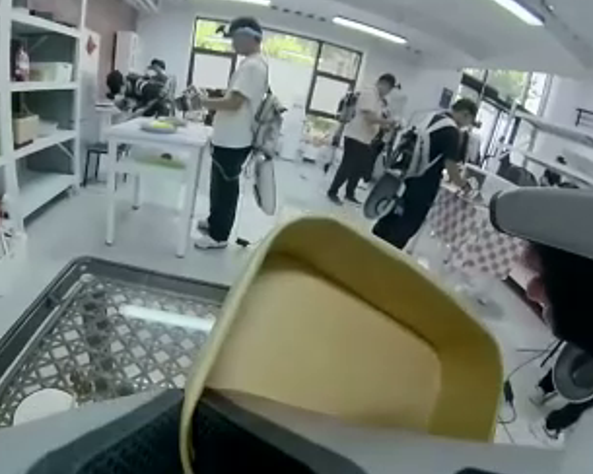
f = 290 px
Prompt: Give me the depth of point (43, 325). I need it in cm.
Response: 37.1

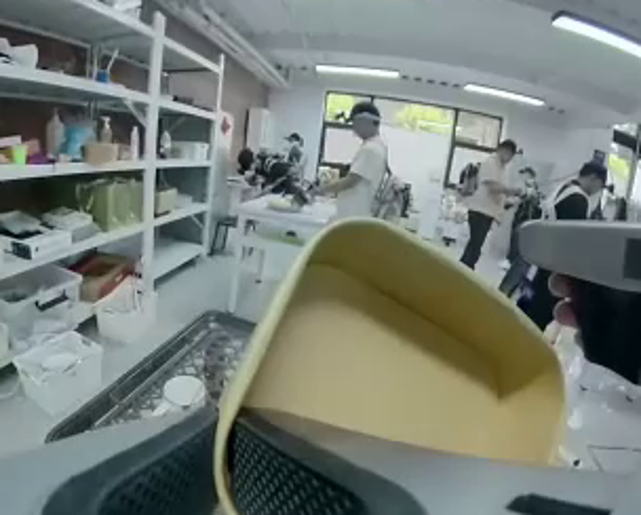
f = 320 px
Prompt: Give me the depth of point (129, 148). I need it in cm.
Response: 169.3

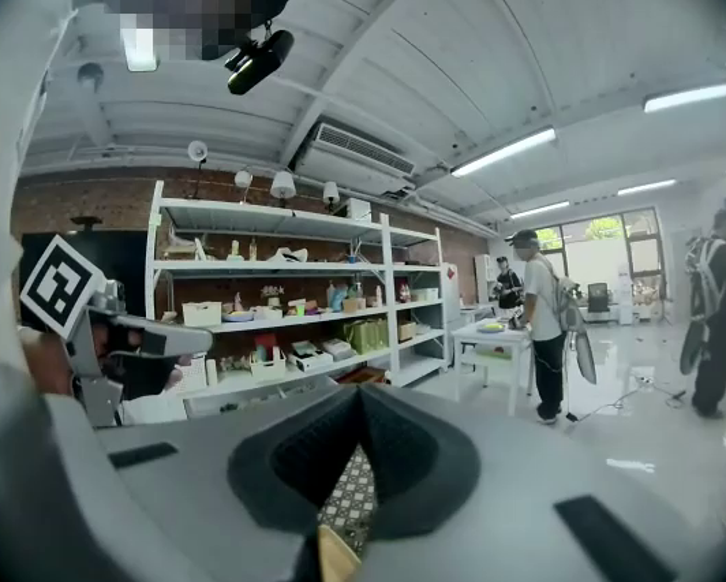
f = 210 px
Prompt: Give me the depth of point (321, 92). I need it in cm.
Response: 114.1

